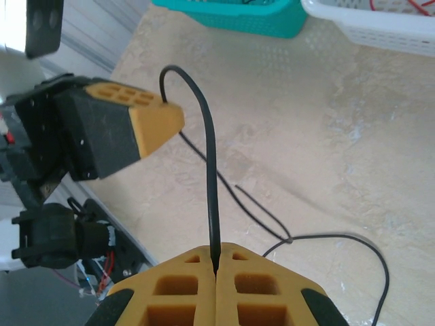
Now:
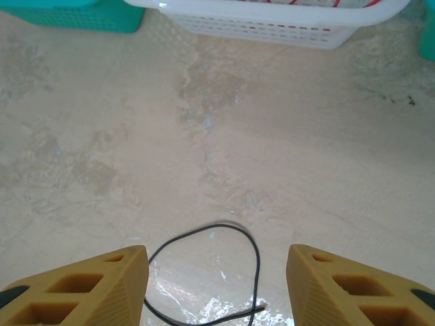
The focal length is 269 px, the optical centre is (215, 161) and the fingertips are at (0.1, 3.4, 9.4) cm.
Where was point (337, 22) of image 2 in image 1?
out of view
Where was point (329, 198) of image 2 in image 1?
out of view
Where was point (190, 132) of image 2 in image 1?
[334, 140]
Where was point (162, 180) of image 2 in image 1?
[296, 181]
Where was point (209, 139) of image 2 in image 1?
[353, 151]
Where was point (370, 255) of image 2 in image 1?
out of view
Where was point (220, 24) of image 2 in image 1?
[398, 38]
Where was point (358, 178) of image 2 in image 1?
out of view
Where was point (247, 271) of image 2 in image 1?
[371, 291]
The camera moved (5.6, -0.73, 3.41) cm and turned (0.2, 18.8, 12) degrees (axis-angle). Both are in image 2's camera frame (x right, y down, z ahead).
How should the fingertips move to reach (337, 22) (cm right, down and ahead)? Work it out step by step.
Same point in image 1: out of view, so can't triangulate
Estimated depth ≈ 20.1 cm
Right of the camera ≈ 9.2 cm
Down from the camera ≈ -10.6 cm
Offset = (right, down, depth) - fingertips = (9.2, -10.6, 20.1) - (0.1, 3.4, 9.4) = (9.1, -14.0, 10.7) cm
Would the fingertips close on that exact spot? no
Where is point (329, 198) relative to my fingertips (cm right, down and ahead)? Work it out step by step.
Same point in image 1: out of view, so can't triangulate
Estimated depth ≈ 27.8 cm
Right of the camera = (x - centre x) × depth / focal length = (329 - 215) × 27.8 / 269 = 11.8 cm
Down from the camera = (y - centre y) × depth / focal length = (198 - 161) × 27.8 / 269 = 3.8 cm
Offset = (right, down, depth) - fingertips = (11.8, 3.8, 27.8) - (0.1, 3.4, 9.4) = (11.7, 0.4, 18.4) cm
Would the fingertips close on that exact spot? no
